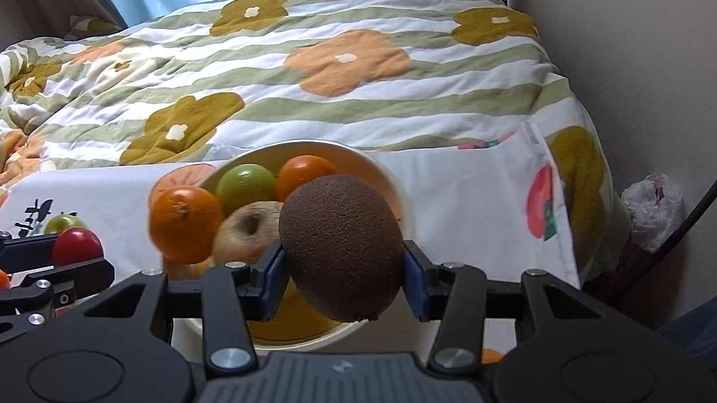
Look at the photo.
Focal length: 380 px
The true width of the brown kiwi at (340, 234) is 4 cm.
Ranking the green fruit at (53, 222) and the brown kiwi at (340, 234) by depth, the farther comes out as the green fruit.
